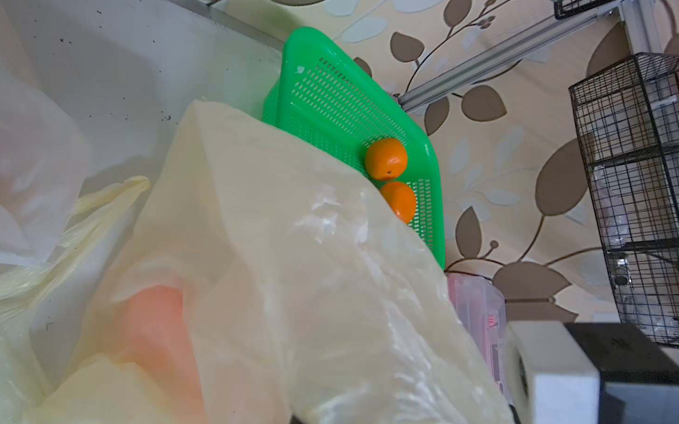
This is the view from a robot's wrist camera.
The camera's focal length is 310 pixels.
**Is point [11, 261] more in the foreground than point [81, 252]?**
Yes

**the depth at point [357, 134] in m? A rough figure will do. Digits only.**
0.55

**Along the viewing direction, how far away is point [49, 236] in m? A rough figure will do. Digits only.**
0.19

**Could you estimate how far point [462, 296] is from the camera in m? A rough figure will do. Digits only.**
0.61

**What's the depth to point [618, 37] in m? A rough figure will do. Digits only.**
0.59

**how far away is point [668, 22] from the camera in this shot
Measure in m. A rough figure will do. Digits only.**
0.55

